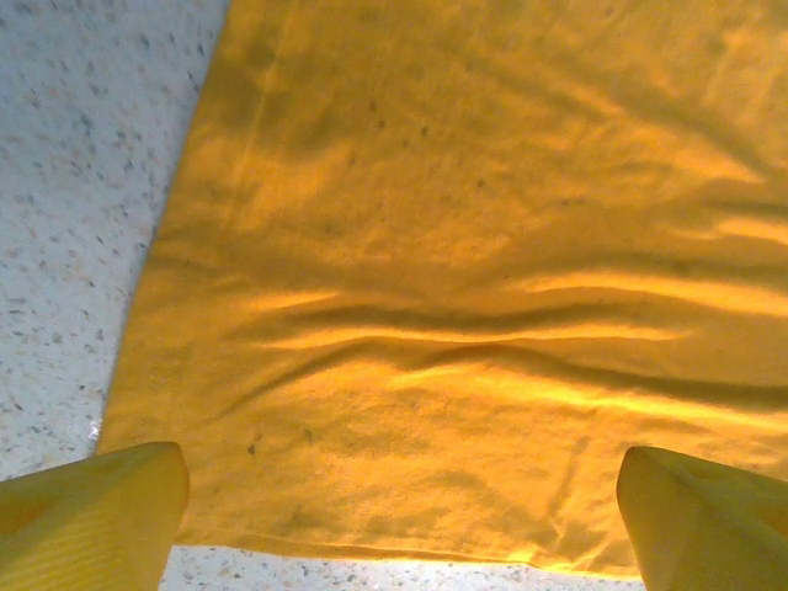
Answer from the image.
Robot, how far are your fingertips from the tan cloth at x=469, y=257? Tell me briefly.
Answer: Estimated at 11.5 cm.
